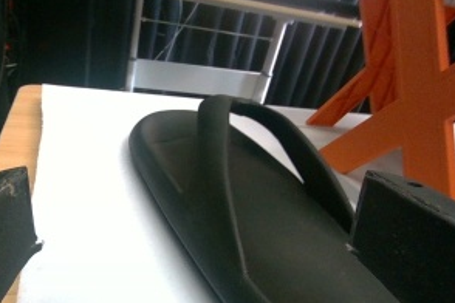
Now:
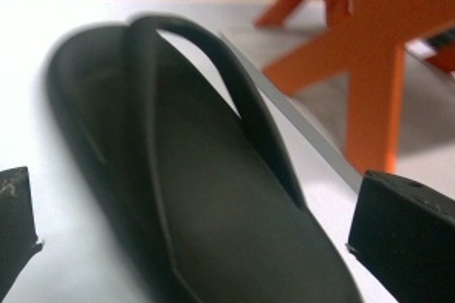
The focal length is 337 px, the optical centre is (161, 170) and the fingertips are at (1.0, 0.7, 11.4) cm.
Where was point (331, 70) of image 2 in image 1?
[384, 146]
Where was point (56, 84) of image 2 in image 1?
[138, 142]
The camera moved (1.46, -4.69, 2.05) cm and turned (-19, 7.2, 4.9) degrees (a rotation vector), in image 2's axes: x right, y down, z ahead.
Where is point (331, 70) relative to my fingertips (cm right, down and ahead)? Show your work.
Match in image 1: (384, 146)
Lens distortion: small
Without the rotation = (384, 146) rotated by (19, -7.2, -4.9) degrees = (336, 15)
Parallax in y = 15 − 70 = -55 px
Pixels from centre = 15 − 170 = -155 px
Depth = (focal length × move down − pixels from centre × move ahead) ÷ parallax = (337 × (-4.69) − (-155) × 2.05) ÷ (-55) = (-1580.53 − (-317.75)) ÷ (-55) = -1262.78 ÷ (-55) = 23.0 cm
Right of the camera ≈ 11.8 cm
Down from the camera ≈ -6.9 cm
Offset = (right, down, depth) − fingertips = (11.8, -6.9, 23.0) − (1.0, 0.7, 11.4) = (10.8, -7.6, 11.6) cm
Would the fingertips close on that exact spot? no
